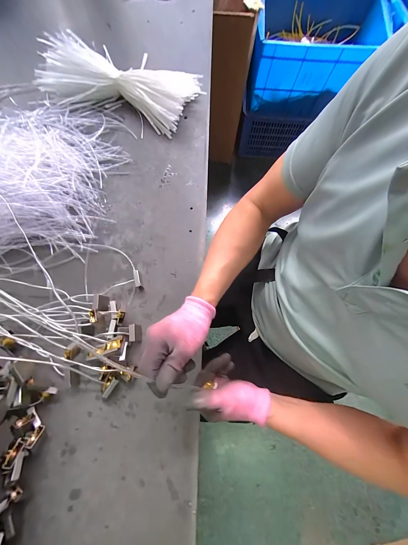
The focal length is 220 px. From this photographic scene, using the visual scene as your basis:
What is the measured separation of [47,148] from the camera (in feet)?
1.679

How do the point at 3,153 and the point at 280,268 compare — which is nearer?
the point at 280,268

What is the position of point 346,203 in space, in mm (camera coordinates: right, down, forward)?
(138, -67, 209)

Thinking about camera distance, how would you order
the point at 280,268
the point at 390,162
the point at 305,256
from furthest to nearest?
the point at 280,268
the point at 305,256
the point at 390,162

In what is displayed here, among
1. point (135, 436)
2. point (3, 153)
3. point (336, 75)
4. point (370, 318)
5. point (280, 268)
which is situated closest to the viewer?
point (370, 318)

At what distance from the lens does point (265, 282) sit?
39.0 cm

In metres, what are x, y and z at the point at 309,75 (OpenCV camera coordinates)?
(0.480, -0.893, 0.981)

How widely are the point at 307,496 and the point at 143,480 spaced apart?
1059 millimetres

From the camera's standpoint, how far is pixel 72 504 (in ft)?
1.245

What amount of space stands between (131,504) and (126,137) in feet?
2.633

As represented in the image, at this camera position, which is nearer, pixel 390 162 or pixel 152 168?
pixel 390 162

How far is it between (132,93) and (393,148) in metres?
0.644

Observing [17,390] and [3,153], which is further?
[3,153]

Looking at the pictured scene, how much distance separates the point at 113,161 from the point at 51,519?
736mm

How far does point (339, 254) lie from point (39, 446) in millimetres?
560

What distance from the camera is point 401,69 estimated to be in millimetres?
172

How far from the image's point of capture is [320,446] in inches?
11.69

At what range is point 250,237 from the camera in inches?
13.83

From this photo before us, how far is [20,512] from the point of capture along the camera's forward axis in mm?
367

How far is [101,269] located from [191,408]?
1.141 ft

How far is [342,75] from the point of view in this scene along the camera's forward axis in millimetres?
1008

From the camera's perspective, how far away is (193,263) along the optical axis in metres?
0.491

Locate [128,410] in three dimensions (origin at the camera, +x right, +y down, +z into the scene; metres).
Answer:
(-0.146, 0.266, 0.417)
